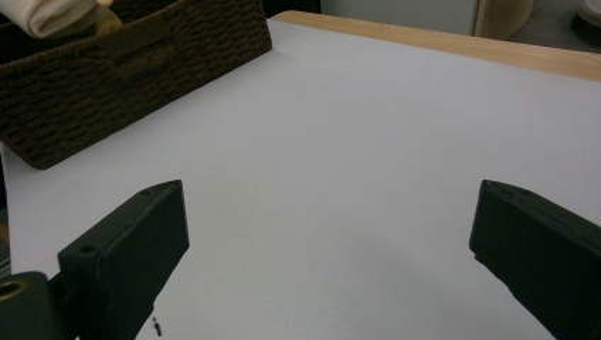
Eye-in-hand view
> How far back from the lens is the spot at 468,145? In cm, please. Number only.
26.1
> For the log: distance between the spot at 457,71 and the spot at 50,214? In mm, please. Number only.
458
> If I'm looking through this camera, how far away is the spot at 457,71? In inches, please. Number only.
13.6
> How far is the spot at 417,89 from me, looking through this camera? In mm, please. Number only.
336
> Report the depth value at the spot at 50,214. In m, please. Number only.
0.309
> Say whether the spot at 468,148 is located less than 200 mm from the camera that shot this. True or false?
false
